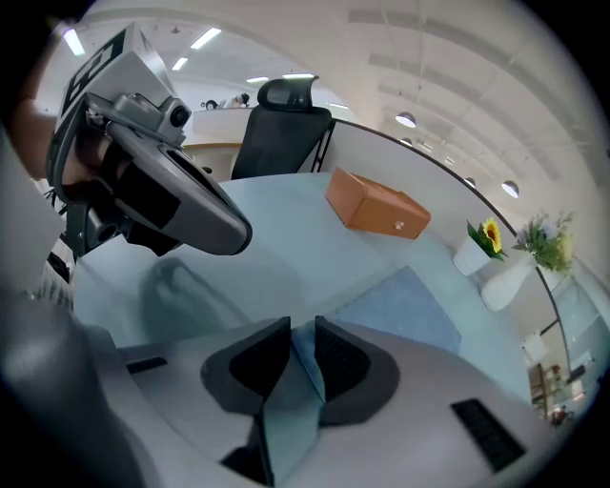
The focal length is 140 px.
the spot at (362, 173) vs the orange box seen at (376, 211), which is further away The spot at (362, 173).
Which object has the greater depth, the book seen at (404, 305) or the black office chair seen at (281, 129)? The black office chair.
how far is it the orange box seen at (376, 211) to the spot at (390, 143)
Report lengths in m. 0.435 m.
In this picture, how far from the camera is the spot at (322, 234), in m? 0.221 m.
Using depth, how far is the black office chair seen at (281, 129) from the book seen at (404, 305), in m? 0.733 m.
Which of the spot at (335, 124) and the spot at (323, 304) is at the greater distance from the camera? The spot at (335, 124).
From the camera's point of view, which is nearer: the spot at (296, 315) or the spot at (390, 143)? The spot at (296, 315).
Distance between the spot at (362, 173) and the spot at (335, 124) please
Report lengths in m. 0.257 m.
